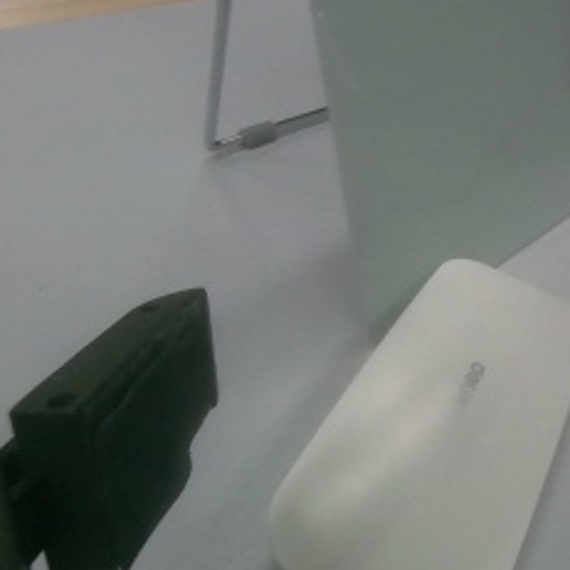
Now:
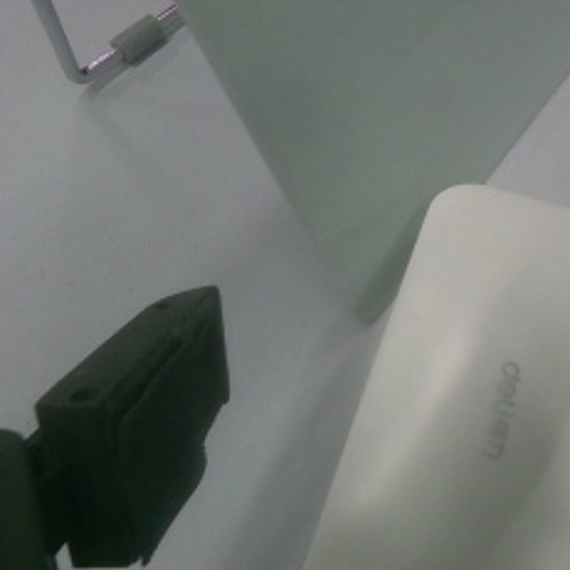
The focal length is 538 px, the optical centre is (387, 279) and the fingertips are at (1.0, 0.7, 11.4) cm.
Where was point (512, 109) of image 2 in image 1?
[516, 226]
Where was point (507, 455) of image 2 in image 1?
[464, 419]
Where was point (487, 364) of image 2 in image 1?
[461, 362]
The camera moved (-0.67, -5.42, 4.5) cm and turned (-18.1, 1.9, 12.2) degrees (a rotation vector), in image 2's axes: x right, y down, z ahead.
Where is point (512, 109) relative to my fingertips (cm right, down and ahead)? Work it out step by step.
In image 1: (516, 226)
Lens distortion: small
With the camera's turn undone = (516, 226) rotated by (18.1, -1.9, -12.2) degrees = (474, 17)
Parallax in y = 17 − 109 = -92 px
Pixels from centre = 17 − 279 = -262 px
Depth = (focal length × move down − pixels from centre × move ahead) ÷ parallax = (538 × (-5.42) − (-262) × 4.5) ÷ (-92) = (-2915.96 − (-1179)) ÷ (-92) = -1736.96 ÷ (-92) = 18.9 cm
Right of the camera = (x − centre x) × depth ÷ focal length = (512 − 387) × 18.9 ÷ 538 = 4.4 cm
Down from the camera = (y − centre y) × depth ÷ focal length = (109 − 279) × 18.9 ÷ 538 = -6.0 cm
From the fingertips = (right, down, depth) − fingertips = (4.4, -6.0, 18.9) − (1.0, 0.7, 11.4) = (3.4, -6.7, 7.5) cm
Would closing now pinch that exact spot? no
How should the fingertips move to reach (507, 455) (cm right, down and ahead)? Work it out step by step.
In image 1: (464, 419)
Lens distortion: small
With the camera's turn undone = (464, 419) rotated by (18.1, -1.9, -12.2) degrees = (453, 230)
Parallax in y = 230 − 455 = -225 px
Pixels from centre = 230 − 279 = -49 px
Depth = (focal length × move down − pixels from centre × move ahead) ÷ parallax = (538 × (-5.42) − (-49) × 4.5) ÷ (-225) = (-2915.96 − (-220.5)) ÷ (-225) = -2695.46 ÷ (-225) = 12.0 cm
Right of the camera = (x − centre x) × depth ÷ focal length = (507 − 387) × 12.0 ÷ 538 = 2.7 cm
Down from the camera = (y − centre y) × depth ÷ focal length = (455 − 279) × 12.0 ÷ 538 = 3.9 cm
From the fingertips = (right, down, depth) − fingertips = (2.7, 3.9, 12.0) − (1.0, 0.7, 11.4) = (1.7, 3.2, 0.6) cm
Would closing now pinch that exact spot? no
